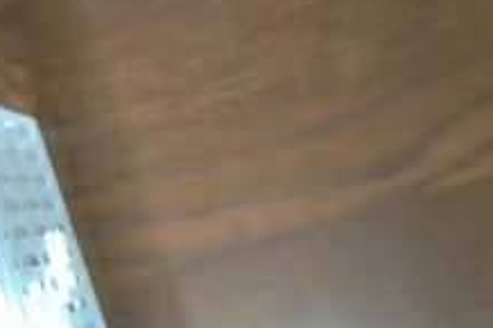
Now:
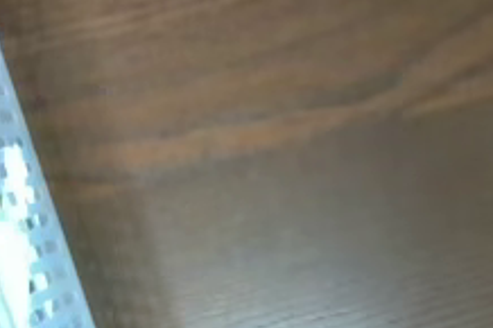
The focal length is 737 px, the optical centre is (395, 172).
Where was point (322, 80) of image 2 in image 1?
[348, 158]
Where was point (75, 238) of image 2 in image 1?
[114, 320]
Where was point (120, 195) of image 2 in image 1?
[156, 276]
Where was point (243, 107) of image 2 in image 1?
[272, 187]
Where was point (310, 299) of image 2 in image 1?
out of view
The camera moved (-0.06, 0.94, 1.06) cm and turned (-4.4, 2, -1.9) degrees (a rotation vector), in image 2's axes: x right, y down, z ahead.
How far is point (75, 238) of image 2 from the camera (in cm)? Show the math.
Match in image 1: (114, 320)
Lens distortion: small
With the camera's turn undone = (114, 320) rotated by (4.4, -2, 1.9) degrees = (84, 254)
Disparity in y = 254 - 238 = 16 px
Pixels from centre = 254 - 172 = 82 px
Depth = (focal length * move down - pixels from centre * move ahead) / disparity = (737 * 0.94 - 82 * 1.06) / 16 = (692.78 - 86.92) / 16 = 605.86 / 16 = 37.9 cm
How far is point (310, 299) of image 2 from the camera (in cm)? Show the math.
Match in image 1: out of view, so can't triangulate
Estimated depth: about 38.7 cm
